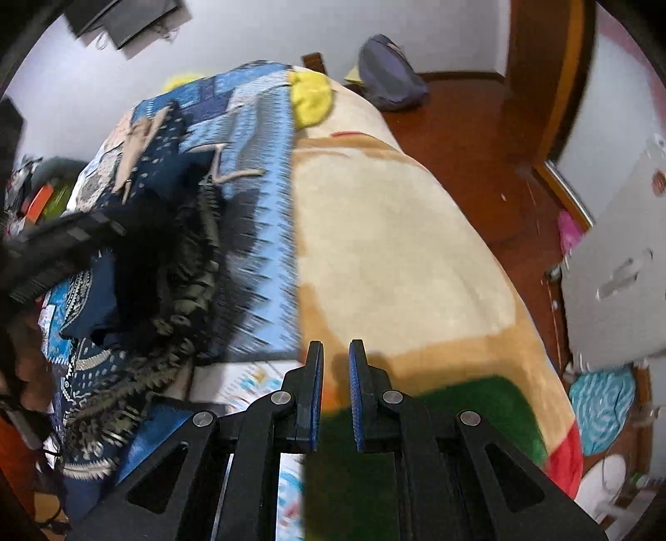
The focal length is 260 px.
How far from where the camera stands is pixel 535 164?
0.810 meters

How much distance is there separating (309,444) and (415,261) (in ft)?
0.456

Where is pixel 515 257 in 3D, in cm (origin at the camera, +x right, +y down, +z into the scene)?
(59.4, -7.6, 68.6)

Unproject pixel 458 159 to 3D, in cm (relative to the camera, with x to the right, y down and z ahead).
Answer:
(51.7, -50.9, 90.1)

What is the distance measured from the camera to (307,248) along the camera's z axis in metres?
0.170

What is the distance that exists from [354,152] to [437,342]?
0.191m

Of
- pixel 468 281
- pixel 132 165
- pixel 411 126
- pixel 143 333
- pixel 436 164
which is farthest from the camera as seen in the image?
pixel 411 126

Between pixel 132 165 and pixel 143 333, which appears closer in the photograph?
pixel 143 333

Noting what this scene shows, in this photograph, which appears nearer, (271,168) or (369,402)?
(369,402)

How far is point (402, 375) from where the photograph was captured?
136 millimetres

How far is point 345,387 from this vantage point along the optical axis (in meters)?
0.135

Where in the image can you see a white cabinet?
(616,266)

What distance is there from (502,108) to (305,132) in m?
1.495

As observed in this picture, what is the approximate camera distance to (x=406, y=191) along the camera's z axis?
0.209 m

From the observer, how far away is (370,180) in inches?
8.03

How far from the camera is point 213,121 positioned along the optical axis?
13.30 inches

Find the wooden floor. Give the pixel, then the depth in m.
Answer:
(479, 137), 0.937 m

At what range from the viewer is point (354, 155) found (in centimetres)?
22.6

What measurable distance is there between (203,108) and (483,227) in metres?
0.883
